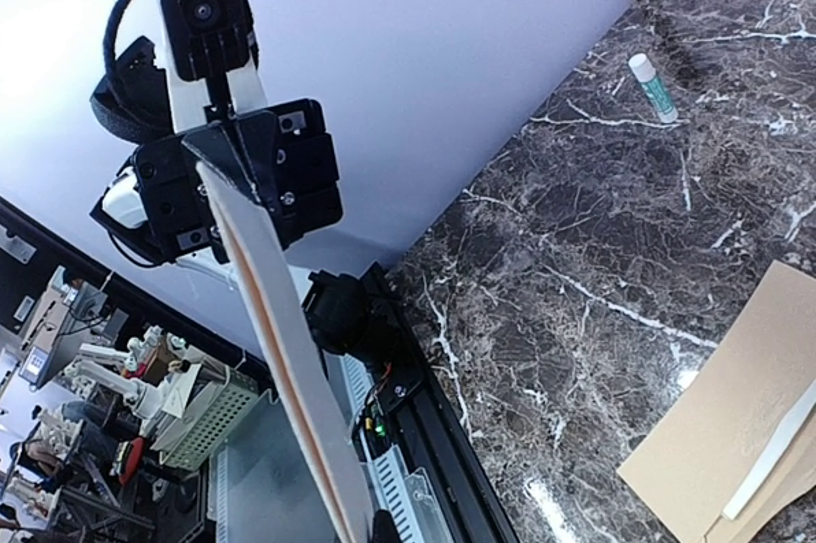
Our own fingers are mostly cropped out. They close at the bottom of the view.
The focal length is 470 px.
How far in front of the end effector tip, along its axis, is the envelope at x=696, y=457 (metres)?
0.127

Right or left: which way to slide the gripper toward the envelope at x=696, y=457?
right

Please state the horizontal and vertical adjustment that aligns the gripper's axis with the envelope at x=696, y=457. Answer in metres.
right: 0.238; down: 0.136

